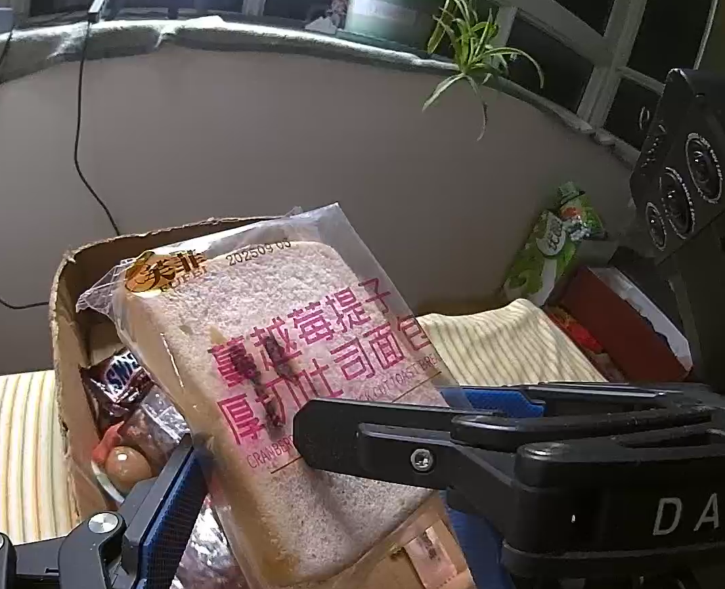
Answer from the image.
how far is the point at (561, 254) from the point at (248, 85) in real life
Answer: 0.646 meters
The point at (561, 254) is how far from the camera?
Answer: 0.768 meters
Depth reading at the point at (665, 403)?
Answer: 0.073 meters
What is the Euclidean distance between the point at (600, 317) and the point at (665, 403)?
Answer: 0.792 meters
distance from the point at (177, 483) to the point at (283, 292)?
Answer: 0.065 meters
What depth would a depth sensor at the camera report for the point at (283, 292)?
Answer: 0.126 meters
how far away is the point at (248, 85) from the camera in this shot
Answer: 0.436 meters
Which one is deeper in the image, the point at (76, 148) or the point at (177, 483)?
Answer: The point at (76, 148)
